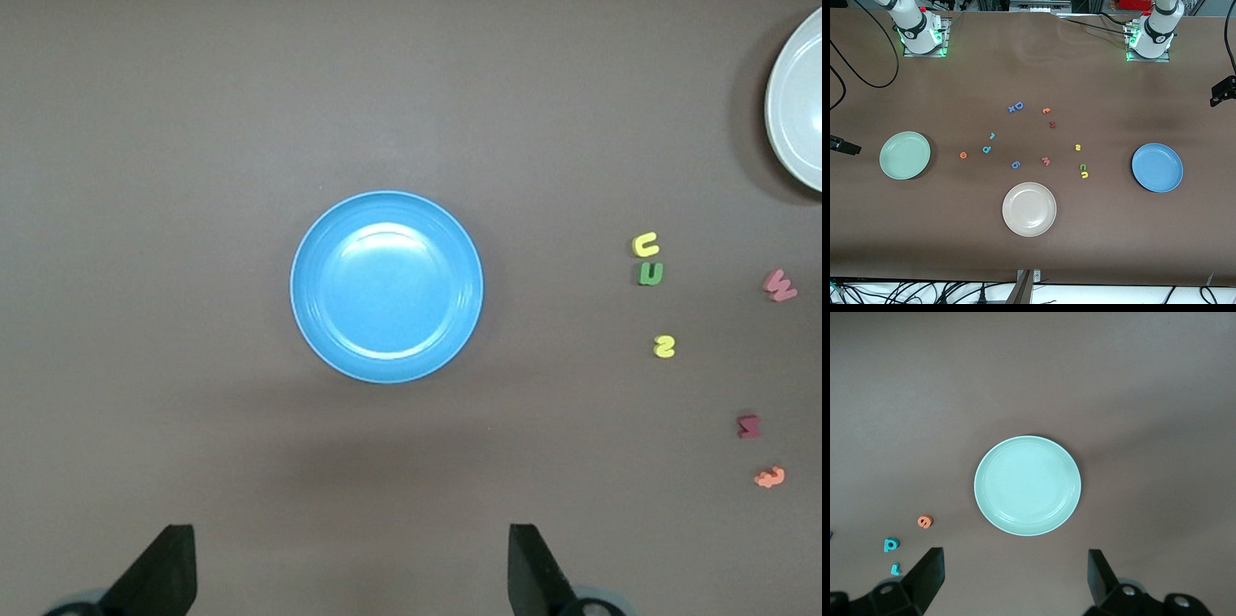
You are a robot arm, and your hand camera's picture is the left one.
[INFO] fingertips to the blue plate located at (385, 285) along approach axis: 40.7 cm
